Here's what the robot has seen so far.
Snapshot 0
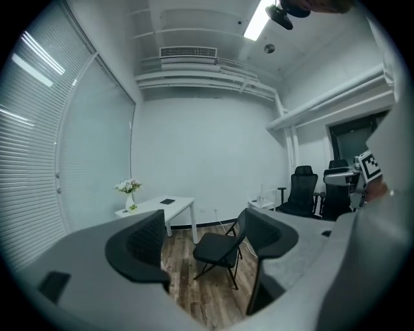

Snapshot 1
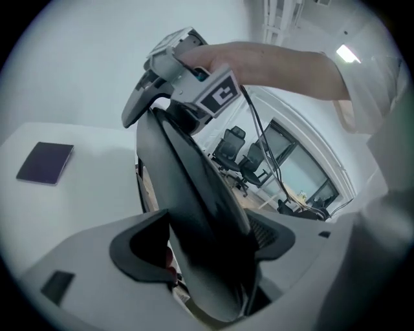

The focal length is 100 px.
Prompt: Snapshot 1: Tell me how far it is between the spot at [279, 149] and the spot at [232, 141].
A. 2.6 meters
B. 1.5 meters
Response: B.

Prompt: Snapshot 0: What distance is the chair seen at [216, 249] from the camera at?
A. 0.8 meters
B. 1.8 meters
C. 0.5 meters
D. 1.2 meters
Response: A.

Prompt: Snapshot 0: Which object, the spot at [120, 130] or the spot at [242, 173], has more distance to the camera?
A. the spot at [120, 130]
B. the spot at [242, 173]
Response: B.

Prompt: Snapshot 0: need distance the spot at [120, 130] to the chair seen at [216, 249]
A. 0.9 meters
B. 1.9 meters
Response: B.

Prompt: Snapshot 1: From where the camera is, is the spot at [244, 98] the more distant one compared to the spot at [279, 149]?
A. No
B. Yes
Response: A.

